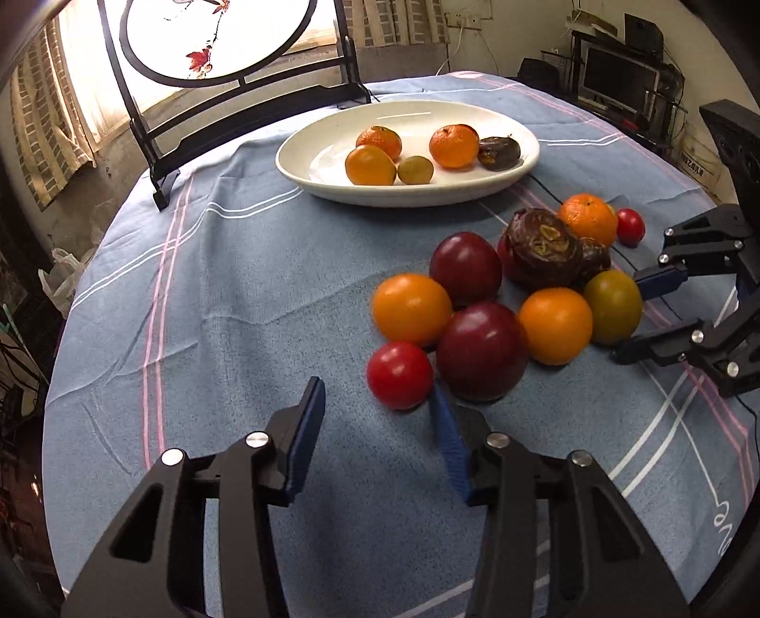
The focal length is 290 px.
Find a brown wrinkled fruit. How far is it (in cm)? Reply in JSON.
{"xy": [544, 250], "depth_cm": 10.9}
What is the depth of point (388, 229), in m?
0.20
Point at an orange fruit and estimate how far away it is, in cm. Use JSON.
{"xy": [411, 309], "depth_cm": 12.2}
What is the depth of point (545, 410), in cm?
11.0
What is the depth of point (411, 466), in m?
0.10
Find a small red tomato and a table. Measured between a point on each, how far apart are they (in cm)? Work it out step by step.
Small red tomato: at (400, 374), depth: about 10.7 cm
Table: at (228, 295), depth: about 16.7 cm
Offset across the image: about 10.7 cm
Depth offset = 16.7 - 10.7 = 6.0 cm
Straight-line distance = sqrt(offset across the image^2 + depth offset^2) = sqrt(10.7^2 + 6.0^2) = 12.3 cm
